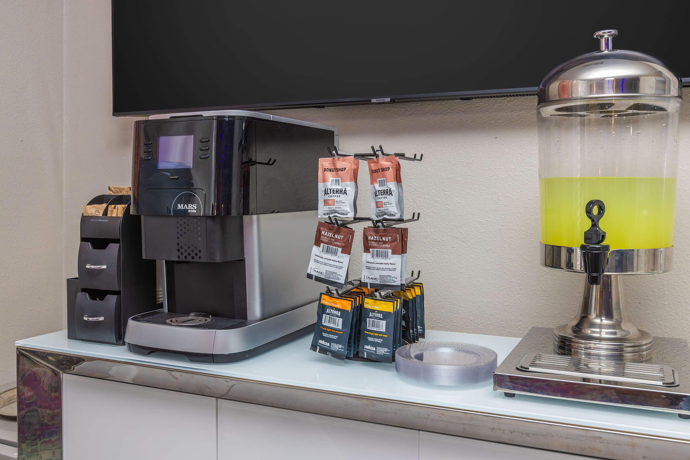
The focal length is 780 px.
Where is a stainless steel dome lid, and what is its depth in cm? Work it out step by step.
Location: (610, 74)
Opposite edges: (544, 78), (676, 72)
Apparent span = √((676 − 544)² + (78 − 72)²) = 132 px
Real span ≈ 21.5 cm
Distance from the camera = focal length × real span ÷ apparent span = 780 × 21.5 ÷ 132 = 127.0 cm
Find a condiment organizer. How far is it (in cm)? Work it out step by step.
Location: (110, 275)
Opposite edges: (102, 341), (120, 195)
Apparent span = √((120 − 102)² + (341 − 195)²) = 147 px
Real span ≈ 28.7 cm
Distance from the camera = focal length × real span ÷ apparent span = 780 × 28.7 ÷ 147 = 152.3 cm
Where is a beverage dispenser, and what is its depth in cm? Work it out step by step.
Location: (617, 173)
Opposite edges: (603, 355), (611, 30)
Apparent span = √((611 − 603)² + (355 − 30)²) = 325 px
Real span ≈ 54.4 cm
Distance from the camera = focal length × real span ÷ apparent span = 780 × 54.4 ÷ 325 = 130.6 cm
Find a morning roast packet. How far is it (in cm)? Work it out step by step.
Location: (377, 329)
Opposite edges: (377, 360), (378, 298)
Apparent span = √((378 − 377)² + (360 − 298)²) = 62 px
Real span ≈ 10.5 cm
Distance from the camera = focal length × real span ÷ apparent span = 780 × 10.5 ÷ 62 = 132.1 cm
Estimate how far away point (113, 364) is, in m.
1.400
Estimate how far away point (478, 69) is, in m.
1.549
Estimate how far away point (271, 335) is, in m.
1.435
